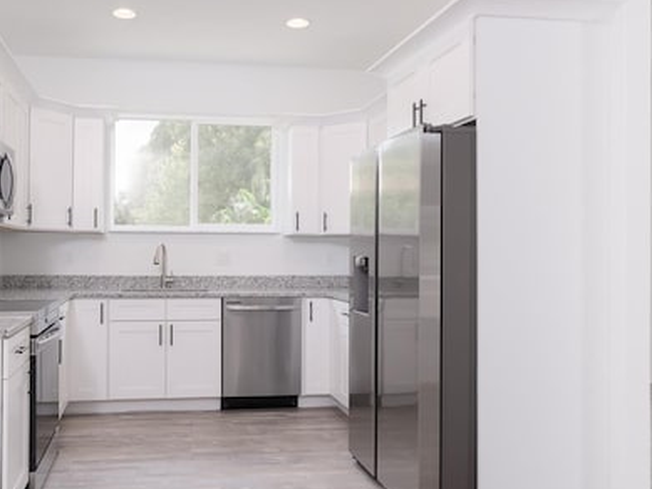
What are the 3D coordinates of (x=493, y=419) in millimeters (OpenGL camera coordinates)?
(704, -746, -2807)

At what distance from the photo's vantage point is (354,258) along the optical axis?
361 cm

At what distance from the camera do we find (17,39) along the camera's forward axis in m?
4.58

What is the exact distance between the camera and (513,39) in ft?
9.37

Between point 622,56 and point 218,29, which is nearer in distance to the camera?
point 622,56

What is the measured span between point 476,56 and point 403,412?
1615 millimetres

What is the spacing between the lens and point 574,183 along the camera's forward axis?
9.64 feet

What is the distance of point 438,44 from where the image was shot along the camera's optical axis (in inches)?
121

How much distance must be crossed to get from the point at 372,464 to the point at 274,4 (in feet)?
9.33

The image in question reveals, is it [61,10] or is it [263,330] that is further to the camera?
[263,330]

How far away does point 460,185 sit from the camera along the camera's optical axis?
9.18 feet

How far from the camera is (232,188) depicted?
5.49 metres

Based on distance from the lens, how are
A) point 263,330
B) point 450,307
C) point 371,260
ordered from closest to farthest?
point 450,307 → point 371,260 → point 263,330

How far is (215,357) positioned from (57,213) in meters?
1.63

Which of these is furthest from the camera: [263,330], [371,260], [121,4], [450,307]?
[263,330]

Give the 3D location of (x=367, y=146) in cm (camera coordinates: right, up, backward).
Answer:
(33, 79, -517)

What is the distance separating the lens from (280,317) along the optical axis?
4869mm

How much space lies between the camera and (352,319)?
11.9 feet

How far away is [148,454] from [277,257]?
2.27 metres

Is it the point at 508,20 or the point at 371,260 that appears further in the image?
the point at 371,260

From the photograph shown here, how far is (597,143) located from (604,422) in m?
1.23

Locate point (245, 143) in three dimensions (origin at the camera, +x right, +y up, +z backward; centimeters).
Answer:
(-71, 89, -553)

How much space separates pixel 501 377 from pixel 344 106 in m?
3.44
